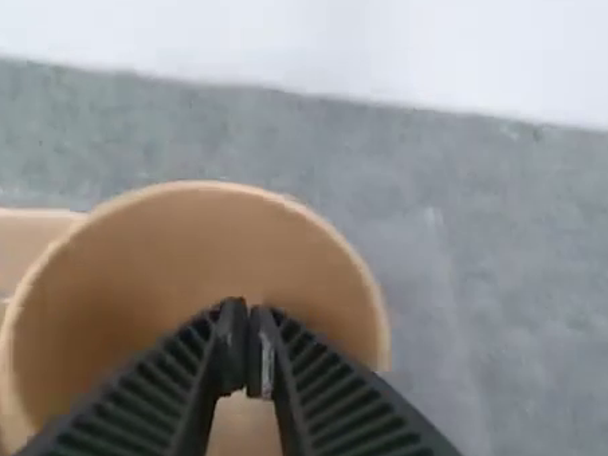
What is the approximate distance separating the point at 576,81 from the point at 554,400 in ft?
0.840

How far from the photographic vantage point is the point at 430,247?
0.392 m

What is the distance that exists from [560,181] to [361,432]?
41.5cm

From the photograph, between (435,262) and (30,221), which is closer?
(30,221)

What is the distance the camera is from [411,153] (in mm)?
439

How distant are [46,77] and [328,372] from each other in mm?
364

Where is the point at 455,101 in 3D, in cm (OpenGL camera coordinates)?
(12.1, 10.1, -48.1)

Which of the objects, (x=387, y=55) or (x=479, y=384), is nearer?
(x=479, y=384)

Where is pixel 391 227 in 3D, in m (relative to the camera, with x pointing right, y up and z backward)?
(0.057, 0.001, -0.394)

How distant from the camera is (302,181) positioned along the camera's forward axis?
399mm

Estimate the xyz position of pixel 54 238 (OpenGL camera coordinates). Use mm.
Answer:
(-69, -3, -167)

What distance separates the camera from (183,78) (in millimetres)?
430

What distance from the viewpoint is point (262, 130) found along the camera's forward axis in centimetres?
41.8

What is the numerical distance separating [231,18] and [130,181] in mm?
131

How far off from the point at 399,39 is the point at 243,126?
12.8cm

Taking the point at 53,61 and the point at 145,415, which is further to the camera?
the point at 53,61

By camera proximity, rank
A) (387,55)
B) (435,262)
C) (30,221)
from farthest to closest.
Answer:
(387,55) → (435,262) → (30,221)

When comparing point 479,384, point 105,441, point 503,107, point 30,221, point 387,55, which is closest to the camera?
point 105,441

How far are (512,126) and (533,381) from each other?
0.709 ft

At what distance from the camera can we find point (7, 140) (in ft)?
1.189

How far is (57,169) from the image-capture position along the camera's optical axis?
35.9 centimetres

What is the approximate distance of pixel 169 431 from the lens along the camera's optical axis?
9.3cm

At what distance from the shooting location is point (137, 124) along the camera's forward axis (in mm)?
395
